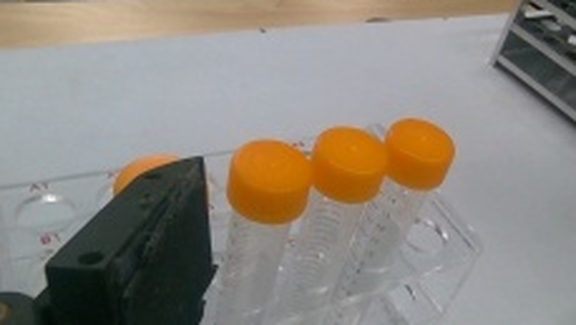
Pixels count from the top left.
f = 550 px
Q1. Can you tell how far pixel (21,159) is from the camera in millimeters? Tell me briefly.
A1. Estimated at 296 millimetres.

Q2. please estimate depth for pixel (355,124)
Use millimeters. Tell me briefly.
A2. Estimated at 371 millimetres.

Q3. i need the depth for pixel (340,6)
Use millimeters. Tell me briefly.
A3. Estimated at 556 millimetres.

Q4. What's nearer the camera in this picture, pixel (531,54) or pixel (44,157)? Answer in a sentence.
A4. The nearer one is pixel (44,157).

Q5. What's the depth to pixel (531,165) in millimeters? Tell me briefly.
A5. Estimated at 369 millimetres.

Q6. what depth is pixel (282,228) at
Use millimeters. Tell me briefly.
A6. Looks like 140 millimetres.

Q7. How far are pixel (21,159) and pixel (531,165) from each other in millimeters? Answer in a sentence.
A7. It comes to 316 millimetres.

